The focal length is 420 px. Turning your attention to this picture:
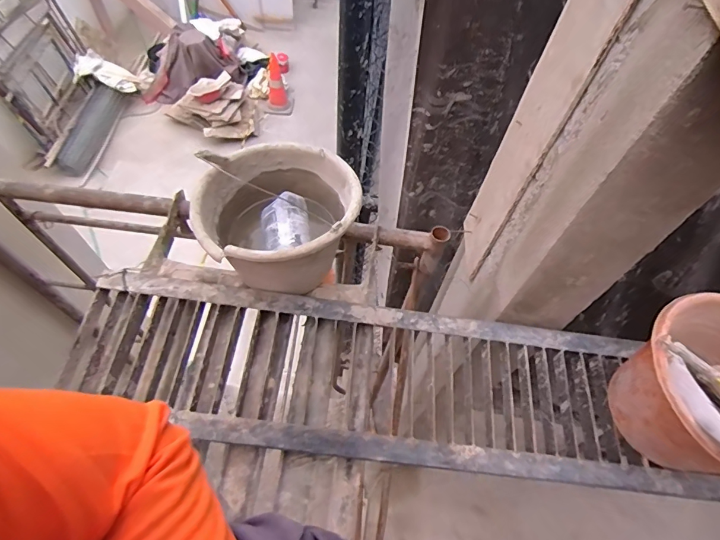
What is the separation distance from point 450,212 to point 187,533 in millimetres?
1316

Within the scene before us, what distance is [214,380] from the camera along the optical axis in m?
0.76

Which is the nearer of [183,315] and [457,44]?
[183,315]

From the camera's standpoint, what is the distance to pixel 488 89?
108.3 centimetres

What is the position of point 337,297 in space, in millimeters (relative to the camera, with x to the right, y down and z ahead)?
(-46, 55, 860)

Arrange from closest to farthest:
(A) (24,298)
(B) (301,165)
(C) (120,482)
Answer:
1. (C) (120,482)
2. (B) (301,165)
3. (A) (24,298)

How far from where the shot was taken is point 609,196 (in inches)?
22.23

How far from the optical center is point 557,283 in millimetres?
751

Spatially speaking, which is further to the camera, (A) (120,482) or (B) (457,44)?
(B) (457,44)

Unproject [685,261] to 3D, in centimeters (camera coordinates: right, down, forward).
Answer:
(114.6, -3.1, 148.5)

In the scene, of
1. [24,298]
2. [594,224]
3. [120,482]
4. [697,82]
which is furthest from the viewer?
[24,298]

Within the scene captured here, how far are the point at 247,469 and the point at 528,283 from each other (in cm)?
57.6

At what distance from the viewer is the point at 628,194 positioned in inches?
22.03

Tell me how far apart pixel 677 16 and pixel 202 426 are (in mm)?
812

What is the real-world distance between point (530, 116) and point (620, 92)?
0.919ft

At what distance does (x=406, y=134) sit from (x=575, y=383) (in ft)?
2.85

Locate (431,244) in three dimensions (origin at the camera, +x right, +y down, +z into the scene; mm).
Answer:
(162, -57, 953)

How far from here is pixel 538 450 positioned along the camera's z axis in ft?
2.33

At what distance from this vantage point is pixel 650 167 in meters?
0.51

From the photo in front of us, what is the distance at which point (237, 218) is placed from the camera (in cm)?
86.8

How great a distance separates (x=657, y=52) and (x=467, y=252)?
74.6cm

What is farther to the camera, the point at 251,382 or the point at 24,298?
the point at 24,298

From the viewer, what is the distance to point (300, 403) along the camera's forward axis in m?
0.73
